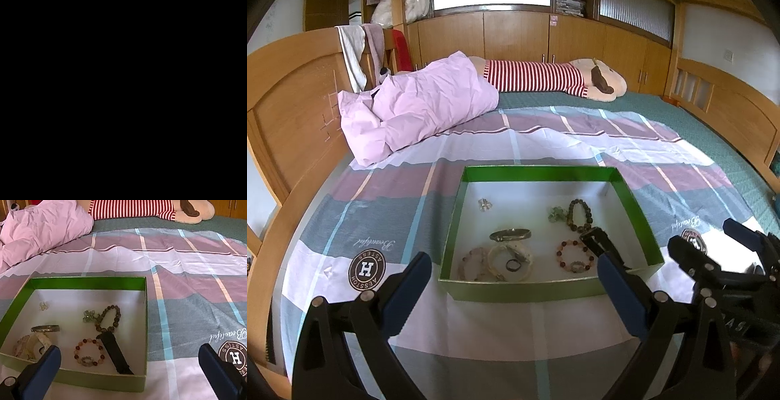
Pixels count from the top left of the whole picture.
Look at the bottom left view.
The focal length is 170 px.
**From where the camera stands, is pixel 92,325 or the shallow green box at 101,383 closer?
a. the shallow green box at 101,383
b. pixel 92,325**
a. the shallow green box at 101,383

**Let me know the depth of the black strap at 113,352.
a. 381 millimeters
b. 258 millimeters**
b. 258 millimeters

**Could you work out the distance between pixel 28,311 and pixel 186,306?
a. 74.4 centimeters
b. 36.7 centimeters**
b. 36.7 centimeters

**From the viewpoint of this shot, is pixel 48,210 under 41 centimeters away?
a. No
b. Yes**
a. No

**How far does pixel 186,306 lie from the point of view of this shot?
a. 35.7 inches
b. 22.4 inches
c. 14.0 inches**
c. 14.0 inches

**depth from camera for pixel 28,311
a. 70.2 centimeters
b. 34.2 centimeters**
b. 34.2 centimeters

